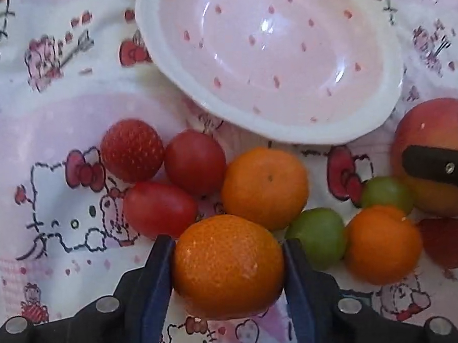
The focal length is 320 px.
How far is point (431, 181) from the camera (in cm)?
15.8
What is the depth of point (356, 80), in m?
0.218
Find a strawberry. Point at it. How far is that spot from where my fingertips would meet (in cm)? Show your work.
Where the fingertips would meet: pixel (226, 248), depth ≈ 13.1 cm
Strawberry: pixel (130, 150), depth ≈ 14.2 cm
Forward = object depth − fingertip depth = 14.2 − 13.1 = 1.1 cm
Right of the fingertips ≈ -4.4 cm
Down from the fingertips ≈ -4.2 cm
Straight-line distance = √(forward² + right² + down²) = √(1.1² + (-4.4)² + (-4.2)²) = 6.2 cm
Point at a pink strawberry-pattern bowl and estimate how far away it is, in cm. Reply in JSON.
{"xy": [269, 42], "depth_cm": 21.6}
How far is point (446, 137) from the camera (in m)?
0.154
